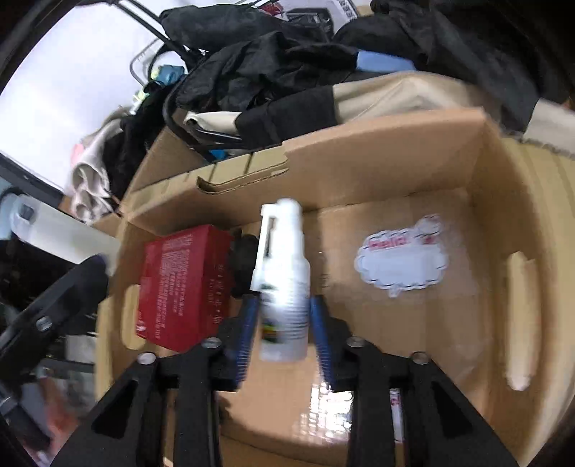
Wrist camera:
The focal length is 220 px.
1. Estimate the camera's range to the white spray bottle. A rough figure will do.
Looks like 5 inches.
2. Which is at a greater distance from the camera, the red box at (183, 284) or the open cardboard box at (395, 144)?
The red box, I'd say.
